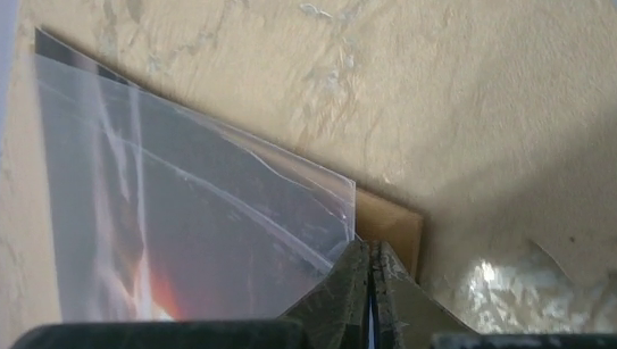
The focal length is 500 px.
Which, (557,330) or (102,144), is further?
(102,144)

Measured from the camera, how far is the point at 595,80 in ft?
0.357

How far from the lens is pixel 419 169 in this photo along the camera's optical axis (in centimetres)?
15.4

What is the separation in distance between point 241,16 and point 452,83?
4.24 inches

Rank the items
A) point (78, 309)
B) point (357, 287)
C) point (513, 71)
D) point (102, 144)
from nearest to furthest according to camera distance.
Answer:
point (357, 287) → point (513, 71) → point (102, 144) → point (78, 309)

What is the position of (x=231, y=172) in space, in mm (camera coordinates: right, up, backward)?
(-35, 1, -237)

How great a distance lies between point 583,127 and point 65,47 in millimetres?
364

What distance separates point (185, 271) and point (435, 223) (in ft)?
0.589

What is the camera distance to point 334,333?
0.256 ft

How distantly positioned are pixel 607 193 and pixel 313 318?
79 millimetres

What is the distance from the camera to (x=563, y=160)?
11.8 cm

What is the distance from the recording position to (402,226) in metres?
0.159

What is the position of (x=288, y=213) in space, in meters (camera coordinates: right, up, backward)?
(-0.008, -0.016, -0.208)

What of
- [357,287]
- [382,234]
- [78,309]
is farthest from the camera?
[78,309]

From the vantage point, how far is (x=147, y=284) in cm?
33.8

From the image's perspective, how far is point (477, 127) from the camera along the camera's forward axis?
0.446 feet

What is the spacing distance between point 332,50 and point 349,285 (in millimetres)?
99

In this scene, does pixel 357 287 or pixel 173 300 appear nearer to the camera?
pixel 357 287

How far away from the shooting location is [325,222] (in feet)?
0.623

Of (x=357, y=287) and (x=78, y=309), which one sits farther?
(x=78, y=309)

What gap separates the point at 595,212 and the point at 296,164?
11.5 centimetres

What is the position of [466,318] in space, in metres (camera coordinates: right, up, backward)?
(0.050, -0.046, -0.151)

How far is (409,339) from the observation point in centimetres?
7.4
